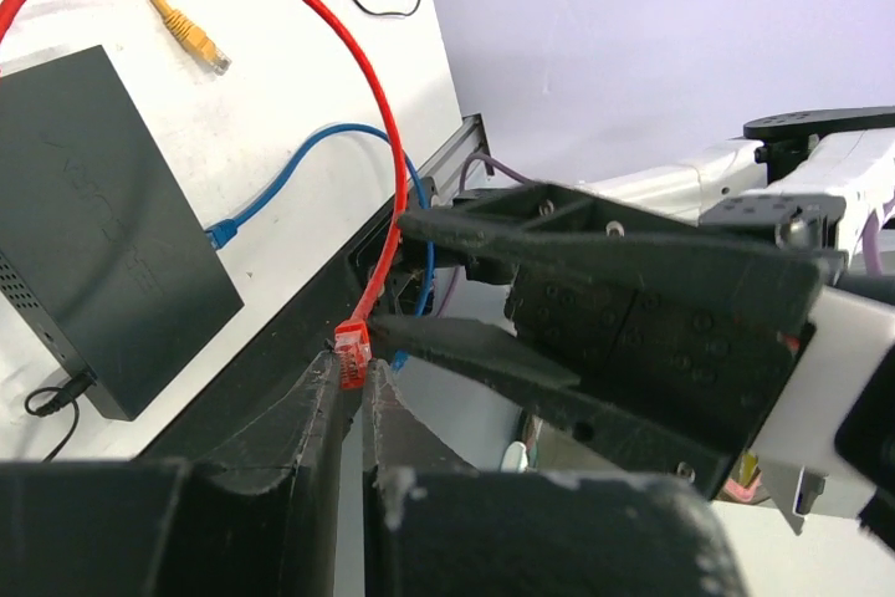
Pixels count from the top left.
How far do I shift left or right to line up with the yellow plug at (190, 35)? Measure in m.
left 0.108 metres

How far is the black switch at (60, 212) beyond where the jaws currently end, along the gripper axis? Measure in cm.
~10.1 centimetres

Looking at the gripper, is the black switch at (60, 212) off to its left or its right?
left

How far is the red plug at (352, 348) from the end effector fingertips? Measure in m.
~0.005 metres

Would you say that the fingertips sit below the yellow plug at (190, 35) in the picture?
yes

